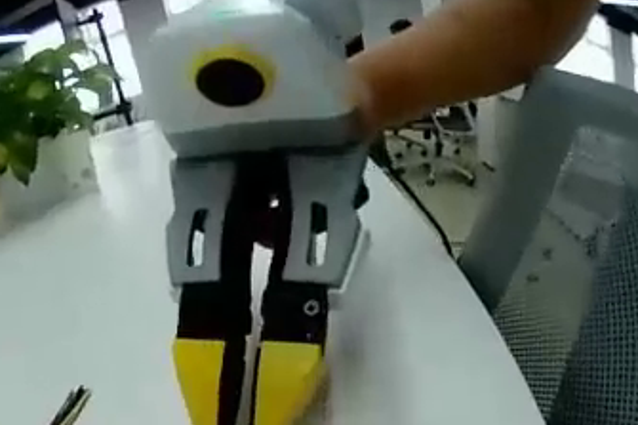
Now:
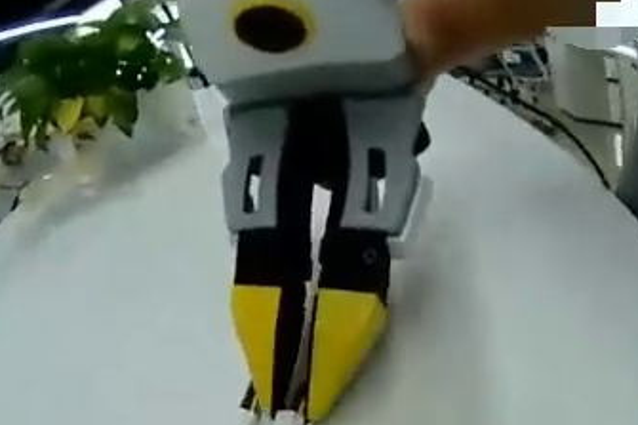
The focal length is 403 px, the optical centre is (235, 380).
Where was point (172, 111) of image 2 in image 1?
[69, 161]
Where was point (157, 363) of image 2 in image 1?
out of view
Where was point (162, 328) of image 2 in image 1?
[3, 386]
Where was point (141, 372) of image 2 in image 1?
out of view
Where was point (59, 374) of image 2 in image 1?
out of view
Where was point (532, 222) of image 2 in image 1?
hidden
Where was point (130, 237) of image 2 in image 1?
[3, 292]
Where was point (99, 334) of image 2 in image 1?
out of view
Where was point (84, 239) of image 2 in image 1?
out of view
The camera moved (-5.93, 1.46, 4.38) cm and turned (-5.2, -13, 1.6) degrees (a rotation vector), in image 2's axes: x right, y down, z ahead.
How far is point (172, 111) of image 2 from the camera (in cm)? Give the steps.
In image 1: (69, 161)
Lens distortion: too large to triangulate
Estimated depth ≈ 53.7 cm
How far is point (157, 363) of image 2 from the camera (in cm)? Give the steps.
In image 1: out of view, so can't triangulate
Estimated depth ≈ 21.4 cm
